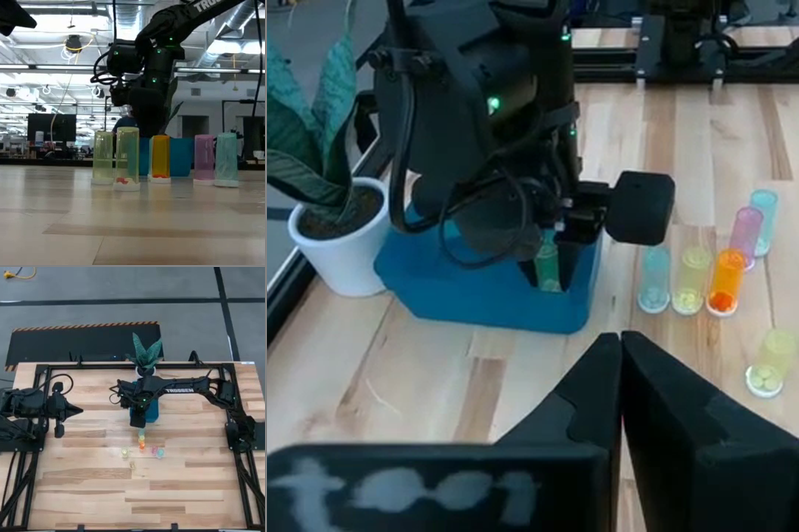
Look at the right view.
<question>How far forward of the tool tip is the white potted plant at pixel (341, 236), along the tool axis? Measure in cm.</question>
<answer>around 31.6 centimetres</answer>
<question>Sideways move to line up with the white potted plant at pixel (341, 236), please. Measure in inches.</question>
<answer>8.9 inches left</answer>
